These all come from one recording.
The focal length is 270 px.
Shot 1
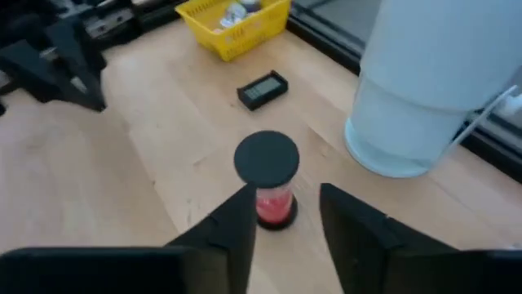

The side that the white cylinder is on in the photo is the right.
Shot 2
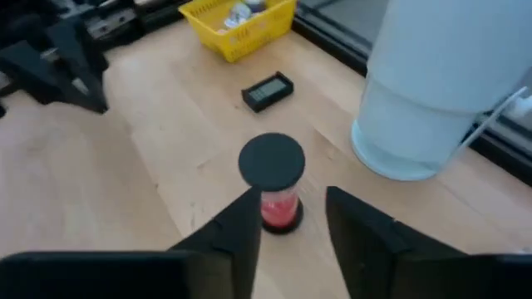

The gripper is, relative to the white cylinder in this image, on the left.
